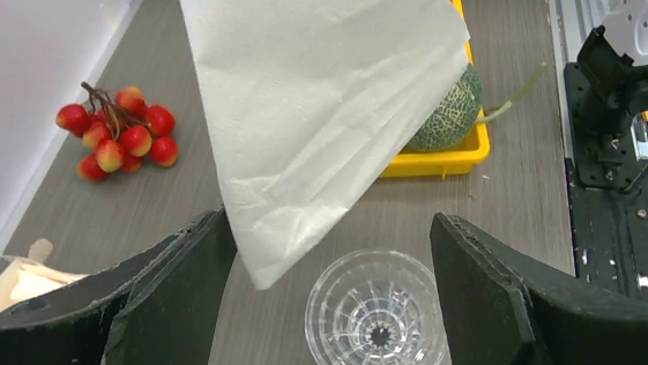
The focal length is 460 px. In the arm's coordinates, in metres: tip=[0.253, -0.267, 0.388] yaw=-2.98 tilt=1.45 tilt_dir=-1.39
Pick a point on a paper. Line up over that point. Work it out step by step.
Paper: pixel (327, 50)
Going straight down, the gripper lands at: (332, 223)
Offset right in the picture ≈ 0.006 m
Offset up in the picture ≈ 0.024 m
Picture right, in the arm's axes = (cos(yaw), sin(yaw)) = (cos(-2.98), sin(-2.98)) = (-0.987, -0.161)
Picture up, in the arm's axes = (-sin(yaw), cos(yaw)) = (0.161, -0.987)
Move = offset right × picture right + offset up × picture up = 0.006 × (-0.987, -0.161) + 0.024 × (0.161, -0.987) = (-0.002, -0.025) m
New position = tip + move = (0.253, -0.267) + (-0.002, -0.025) = (0.251, -0.292) m
Distance to move = √((-0.002)² + (-0.025)²) = 0.025 m
Lined up to begin with (within 0.02 m)? 0.025 ≥ 0.02, so no
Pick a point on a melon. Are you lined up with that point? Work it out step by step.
Melon: pixel (448, 125)
Going straight down, the gripper lands at: (332, 223)
Offset right in the picture ≈ 0.085 m
Offset up in the picture ≈ 0.229 m
Picture right, in the arm's axes = (cos(yaw), sin(yaw)) = (cos(-2.98), sin(-2.98)) = (-0.987, -0.161)
Picture up, in the arm's axes = (-sin(yaw), cos(yaw)) = (0.161, -0.987)
Move = offset right × picture right + offset up × picture up = 0.085 × (-0.987, -0.161) + 0.229 × (0.161, -0.987) = (-0.047, -0.240) m
New position = tip + move = (0.253, -0.267) + (-0.047, -0.240) = (0.206, -0.507) m
Distance to move = √((-0.047)² + (-0.240)²) = 0.245 m
Lined up (within 0.02 m)? 0.245 ≥ 0.02, so no
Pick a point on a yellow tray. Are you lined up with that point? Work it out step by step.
Yellow tray: pixel (459, 159)
Going straight down, the gripper lands at: (332, 223)
Offset right in the picture ≈ 0.099 m
Offset up in the picture ≈ 0.220 m
Picture right, in the arm's axes = (cos(yaw), sin(yaw)) = (cos(-2.98), sin(-2.98)) = (-0.987, -0.161)
Picture up, in the arm's axes = (-sin(yaw), cos(yaw)) = (0.161, -0.987)
Move = offset right × picture right + offset up × picture up = 0.099 × (-0.987, -0.161) + 0.220 × (0.161, -0.987) = (-0.062, -0.233) m
New position = tip + move = (0.253, -0.267) + (-0.062, -0.233) = (0.191, -0.500) m
Distance to move = √((-0.062)² + (-0.233)²) = 0.241 m
Lined up (within 0.02 m)? 0.241 ≥ 0.02, so no
